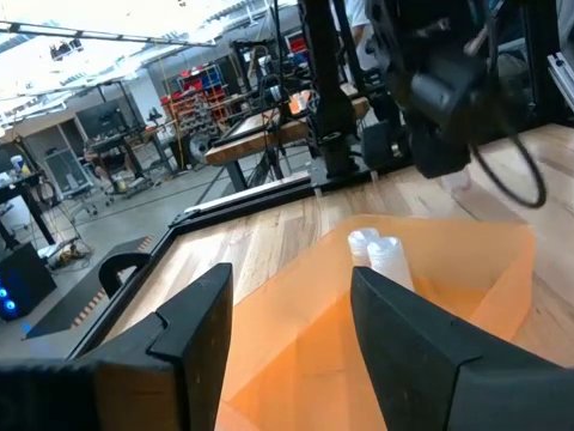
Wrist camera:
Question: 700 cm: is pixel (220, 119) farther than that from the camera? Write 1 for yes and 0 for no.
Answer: 0

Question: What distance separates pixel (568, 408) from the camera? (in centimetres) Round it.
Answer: Roughly 4 cm.

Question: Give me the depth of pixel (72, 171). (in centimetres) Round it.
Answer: Roughly 499 cm.

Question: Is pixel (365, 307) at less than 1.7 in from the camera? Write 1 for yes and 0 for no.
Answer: 0

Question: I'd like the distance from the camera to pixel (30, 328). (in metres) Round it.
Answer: Roughly 2.70 m.

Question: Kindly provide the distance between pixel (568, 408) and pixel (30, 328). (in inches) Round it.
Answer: Roughly 133 in.

